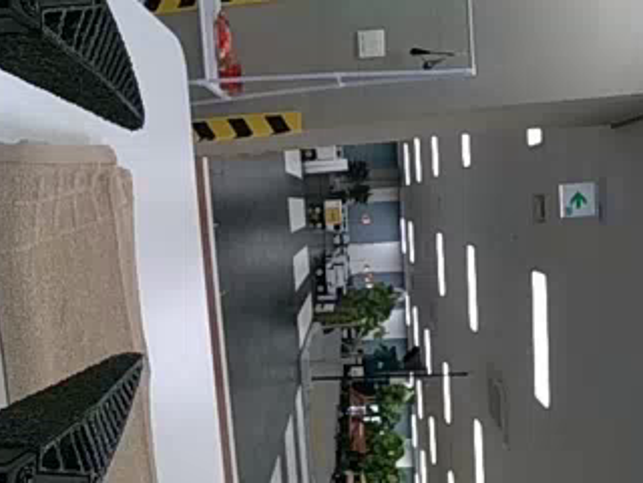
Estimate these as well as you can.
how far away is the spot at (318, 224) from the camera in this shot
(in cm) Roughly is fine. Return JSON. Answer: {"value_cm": 876}
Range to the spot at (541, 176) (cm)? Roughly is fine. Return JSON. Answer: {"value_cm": 387}
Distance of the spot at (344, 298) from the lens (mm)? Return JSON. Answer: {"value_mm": 8649}
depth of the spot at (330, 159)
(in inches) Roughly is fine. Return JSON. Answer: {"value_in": 336}
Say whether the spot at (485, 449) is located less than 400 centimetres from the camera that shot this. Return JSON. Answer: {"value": false}
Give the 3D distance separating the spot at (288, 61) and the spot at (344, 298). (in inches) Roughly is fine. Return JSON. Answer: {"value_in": 271}
